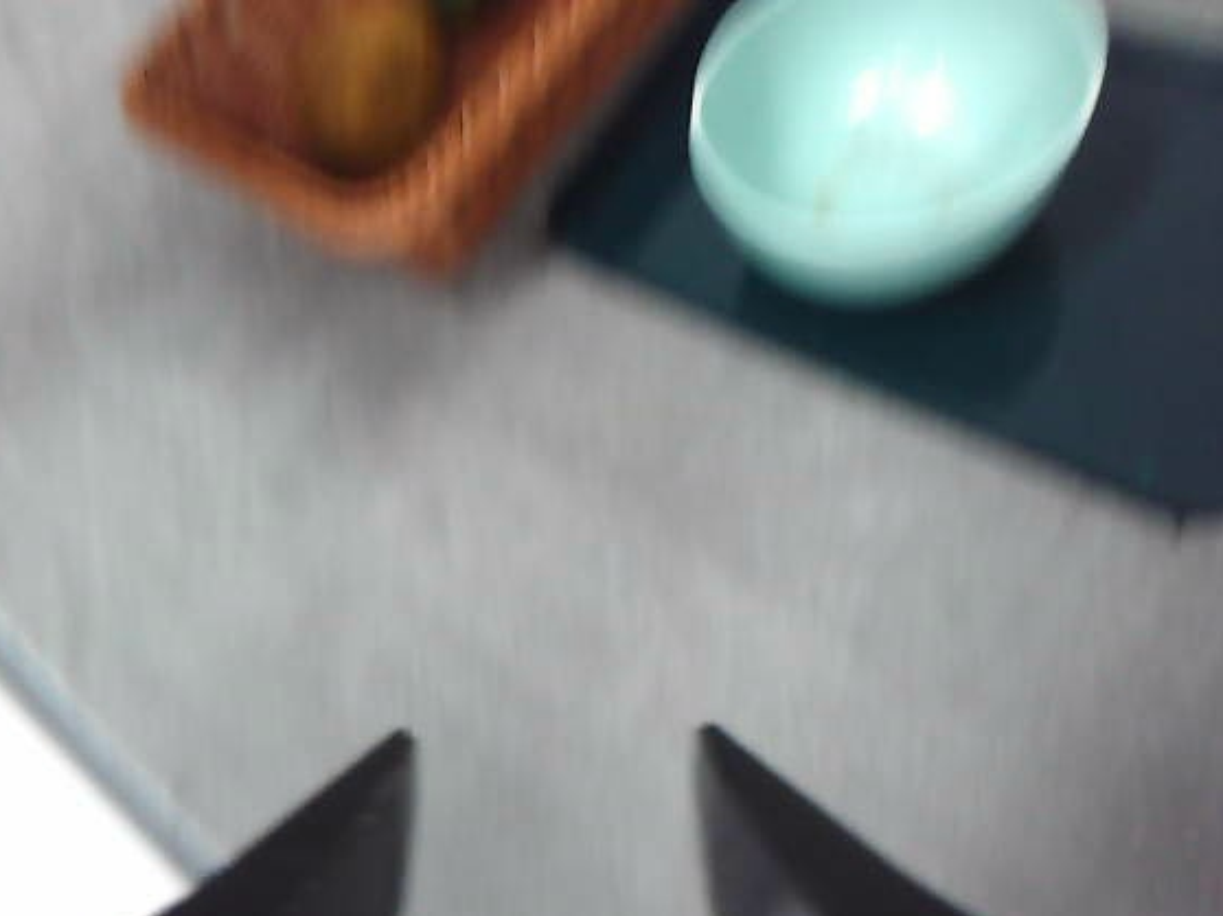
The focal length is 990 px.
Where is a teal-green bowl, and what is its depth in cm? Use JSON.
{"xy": [875, 143], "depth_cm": 36.6}
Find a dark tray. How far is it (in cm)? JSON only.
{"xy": [1086, 351], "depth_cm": 31.3}
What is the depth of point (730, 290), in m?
0.365
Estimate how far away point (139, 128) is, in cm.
41.9
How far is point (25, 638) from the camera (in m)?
0.404
